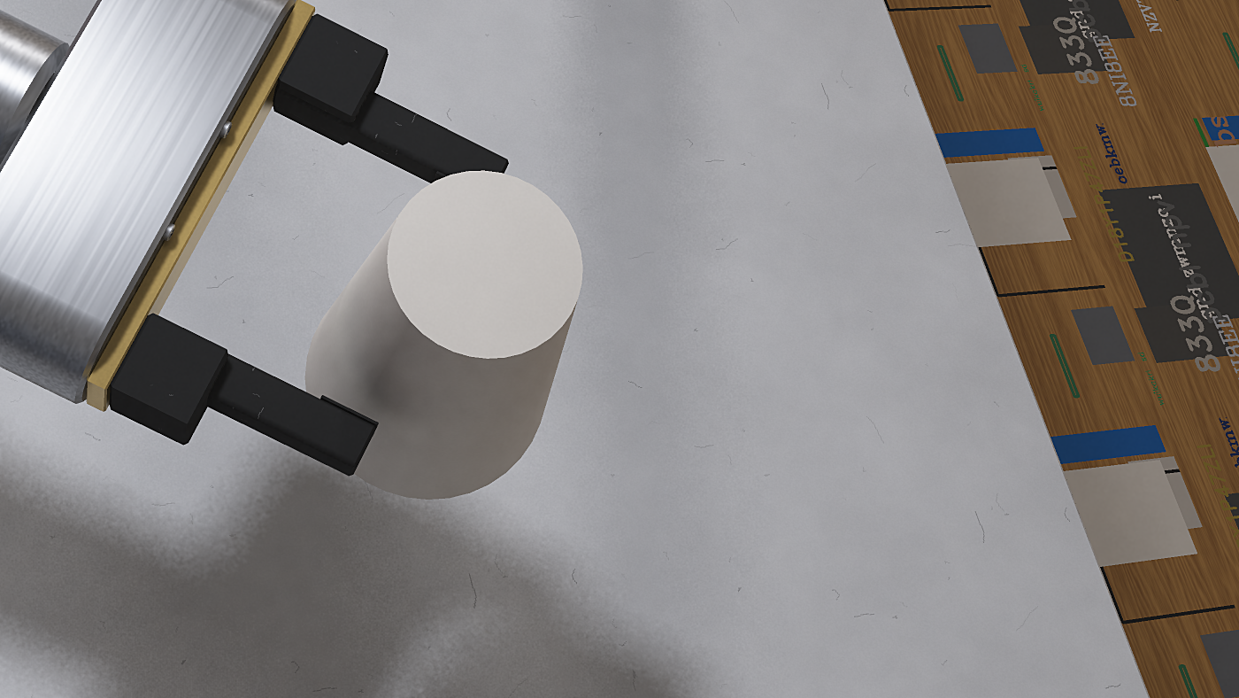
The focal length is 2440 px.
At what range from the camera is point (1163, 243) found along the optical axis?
1.975 m

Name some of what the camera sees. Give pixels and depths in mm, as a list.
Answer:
- cup (452, 334): 627 mm

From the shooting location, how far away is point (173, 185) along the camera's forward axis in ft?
2.170

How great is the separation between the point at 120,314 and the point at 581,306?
351 mm

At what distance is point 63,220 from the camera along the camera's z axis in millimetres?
652

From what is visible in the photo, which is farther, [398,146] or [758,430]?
[758,430]

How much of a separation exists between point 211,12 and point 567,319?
13.8 centimetres

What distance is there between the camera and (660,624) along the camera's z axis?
91.7cm

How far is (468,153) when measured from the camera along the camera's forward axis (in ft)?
2.284

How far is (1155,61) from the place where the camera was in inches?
81.92

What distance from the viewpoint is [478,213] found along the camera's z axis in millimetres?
638

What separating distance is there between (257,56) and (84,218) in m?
0.067

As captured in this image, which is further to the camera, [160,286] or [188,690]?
[188,690]

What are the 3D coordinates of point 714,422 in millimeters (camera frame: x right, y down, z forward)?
(38, 29, 971)

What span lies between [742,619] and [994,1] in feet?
4.054

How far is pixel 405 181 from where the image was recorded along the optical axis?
99.2 cm

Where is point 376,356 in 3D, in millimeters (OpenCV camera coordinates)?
(-65, 2, 657)

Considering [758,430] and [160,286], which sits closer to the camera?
[160,286]
